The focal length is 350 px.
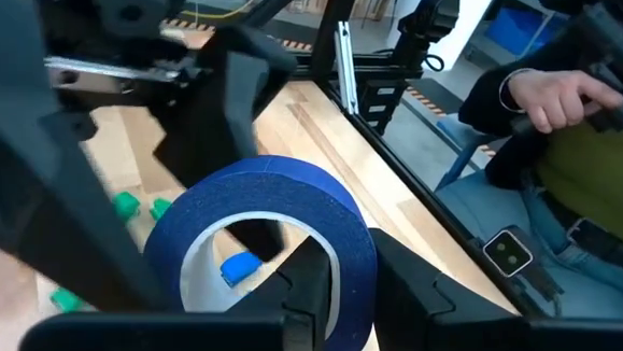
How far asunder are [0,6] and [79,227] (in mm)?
48

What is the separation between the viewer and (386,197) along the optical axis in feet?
1.519

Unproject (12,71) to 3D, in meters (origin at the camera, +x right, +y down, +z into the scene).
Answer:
(-0.063, -0.022, 0.074)

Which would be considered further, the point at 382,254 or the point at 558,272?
the point at 558,272

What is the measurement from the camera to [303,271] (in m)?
0.074

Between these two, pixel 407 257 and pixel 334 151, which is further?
pixel 334 151

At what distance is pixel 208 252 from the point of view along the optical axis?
0.101 metres

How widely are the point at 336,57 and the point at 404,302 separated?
0.605 metres

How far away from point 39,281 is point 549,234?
0.691 m

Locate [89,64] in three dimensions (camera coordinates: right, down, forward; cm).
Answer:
(-7.4, -3.7, 11.7)

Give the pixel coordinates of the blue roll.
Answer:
(350,308)

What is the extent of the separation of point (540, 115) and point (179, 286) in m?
0.422

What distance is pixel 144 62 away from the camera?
0.441 ft

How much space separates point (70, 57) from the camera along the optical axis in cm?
11.3

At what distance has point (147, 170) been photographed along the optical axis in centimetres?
38.3

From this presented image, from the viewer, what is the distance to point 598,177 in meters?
0.502

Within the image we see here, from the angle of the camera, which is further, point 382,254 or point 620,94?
point 620,94

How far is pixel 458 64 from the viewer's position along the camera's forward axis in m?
3.055
